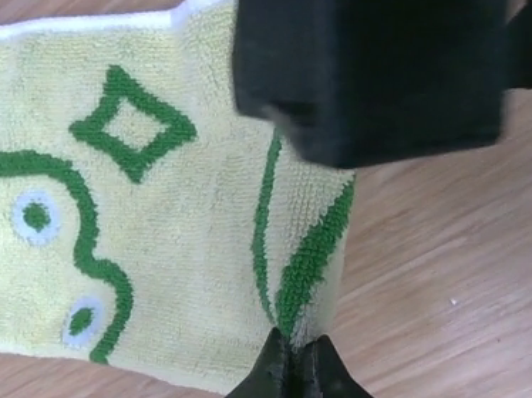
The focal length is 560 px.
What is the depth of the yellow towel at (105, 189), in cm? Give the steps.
Actual size ≈ 12.4 cm
Edges: (105, 17), (105, 361)
Size in pixels = 361 - 17 = 344 px
Depth = focal length × actual size / size in pixels = 560 × 12.4 / 344 = 20.2 cm
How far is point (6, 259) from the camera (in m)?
0.21
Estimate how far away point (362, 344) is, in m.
0.21
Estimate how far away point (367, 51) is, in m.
0.05
